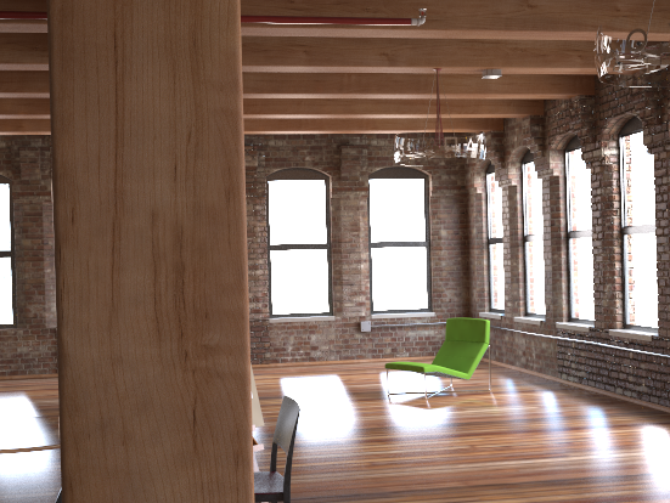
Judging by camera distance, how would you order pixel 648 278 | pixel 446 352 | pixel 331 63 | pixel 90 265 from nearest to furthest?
pixel 90 265 < pixel 331 63 < pixel 648 278 < pixel 446 352

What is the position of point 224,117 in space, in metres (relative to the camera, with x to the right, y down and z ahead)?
(-0.17, -0.21, 1.69)

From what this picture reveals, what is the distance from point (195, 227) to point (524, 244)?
12512 mm

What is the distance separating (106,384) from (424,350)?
14.3m

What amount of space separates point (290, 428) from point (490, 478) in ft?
12.3

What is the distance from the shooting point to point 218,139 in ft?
5.54

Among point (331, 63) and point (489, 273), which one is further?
point (489, 273)

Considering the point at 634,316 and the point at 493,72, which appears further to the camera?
the point at 634,316

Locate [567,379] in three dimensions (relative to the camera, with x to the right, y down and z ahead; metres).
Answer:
(2.64, 1.46, 12.17)

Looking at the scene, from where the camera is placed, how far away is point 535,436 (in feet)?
28.4

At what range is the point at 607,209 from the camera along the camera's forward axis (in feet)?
36.4

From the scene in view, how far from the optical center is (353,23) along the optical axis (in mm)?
7067

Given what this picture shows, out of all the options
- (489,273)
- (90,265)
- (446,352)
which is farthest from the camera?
(489,273)

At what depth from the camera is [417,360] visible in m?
15.7

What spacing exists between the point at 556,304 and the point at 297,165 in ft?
15.3

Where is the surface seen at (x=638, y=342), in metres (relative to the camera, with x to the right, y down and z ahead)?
(2.95, 0.88, 10.34)

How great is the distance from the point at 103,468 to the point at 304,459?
643 centimetres

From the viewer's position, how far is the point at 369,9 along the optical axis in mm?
7742

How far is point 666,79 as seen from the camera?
18.1 ft

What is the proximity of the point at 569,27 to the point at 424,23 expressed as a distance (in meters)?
1.11

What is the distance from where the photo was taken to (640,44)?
4.85 meters

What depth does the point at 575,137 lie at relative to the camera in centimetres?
1216

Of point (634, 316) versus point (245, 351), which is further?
point (634, 316)
